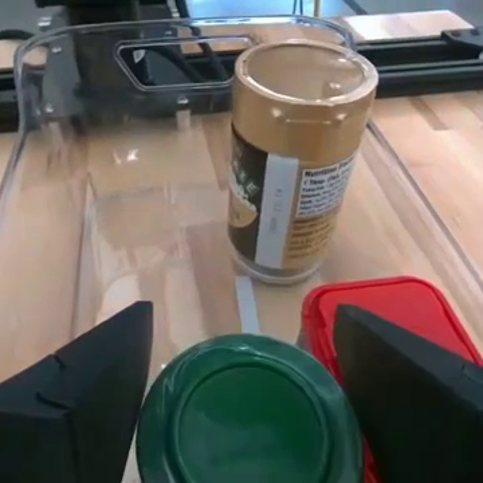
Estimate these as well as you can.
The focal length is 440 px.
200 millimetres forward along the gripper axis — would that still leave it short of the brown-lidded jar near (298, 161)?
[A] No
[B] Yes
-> A
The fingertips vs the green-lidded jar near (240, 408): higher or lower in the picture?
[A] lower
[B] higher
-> B
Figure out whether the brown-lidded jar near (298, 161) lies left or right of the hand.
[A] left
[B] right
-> B
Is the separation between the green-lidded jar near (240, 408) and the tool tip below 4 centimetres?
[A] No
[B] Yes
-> B
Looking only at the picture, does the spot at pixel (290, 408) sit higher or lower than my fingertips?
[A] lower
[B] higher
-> A
